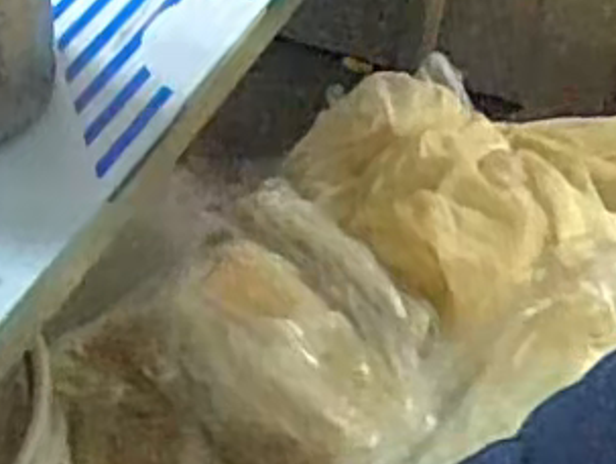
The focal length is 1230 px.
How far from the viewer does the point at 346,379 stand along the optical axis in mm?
592

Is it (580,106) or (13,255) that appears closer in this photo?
(13,255)

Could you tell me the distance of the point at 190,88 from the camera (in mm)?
423

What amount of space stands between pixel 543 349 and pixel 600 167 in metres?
0.16

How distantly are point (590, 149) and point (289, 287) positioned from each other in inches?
9.04

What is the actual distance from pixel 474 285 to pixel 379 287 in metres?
0.05

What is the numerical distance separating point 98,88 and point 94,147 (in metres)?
0.03

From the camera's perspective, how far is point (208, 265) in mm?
609

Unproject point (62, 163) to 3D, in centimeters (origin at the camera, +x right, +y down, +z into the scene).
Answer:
(-7.9, -2.2, 39.3)

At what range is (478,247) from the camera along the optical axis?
2.072 feet

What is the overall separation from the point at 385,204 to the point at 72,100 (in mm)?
287

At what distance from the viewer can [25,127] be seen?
0.39m

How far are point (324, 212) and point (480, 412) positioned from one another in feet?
0.46

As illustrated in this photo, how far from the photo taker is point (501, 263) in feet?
2.06

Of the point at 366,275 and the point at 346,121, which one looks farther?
the point at 346,121

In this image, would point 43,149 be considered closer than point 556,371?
Yes

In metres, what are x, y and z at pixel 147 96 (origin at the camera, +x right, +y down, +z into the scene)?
(-0.055, -0.047, 0.420)

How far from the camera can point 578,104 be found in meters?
0.84

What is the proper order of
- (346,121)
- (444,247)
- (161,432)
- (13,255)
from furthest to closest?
(346,121)
(444,247)
(161,432)
(13,255)

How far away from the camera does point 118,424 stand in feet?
1.89

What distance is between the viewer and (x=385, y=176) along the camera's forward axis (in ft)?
2.25

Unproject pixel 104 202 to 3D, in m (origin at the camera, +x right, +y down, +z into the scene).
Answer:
(-0.064, -0.009, 0.389)

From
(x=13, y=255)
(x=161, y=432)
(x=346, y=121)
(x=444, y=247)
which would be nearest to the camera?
(x=13, y=255)
